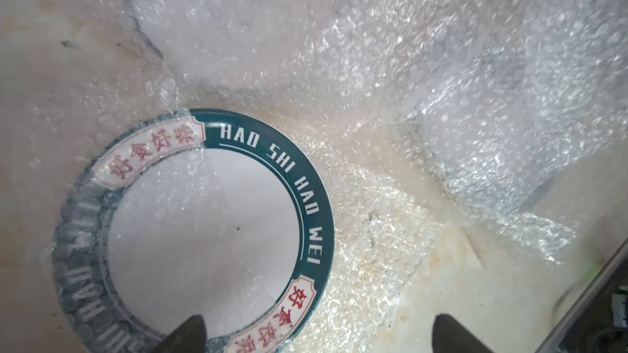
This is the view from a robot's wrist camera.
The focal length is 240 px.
Centering the tool tip on the dinner plate at (201, 233) calls for a sideways translation of 9.1 cm left.
Looking down the gripper's axis, the fingertips are behind the dinner plate at (201, 233) by 9.4 cm.
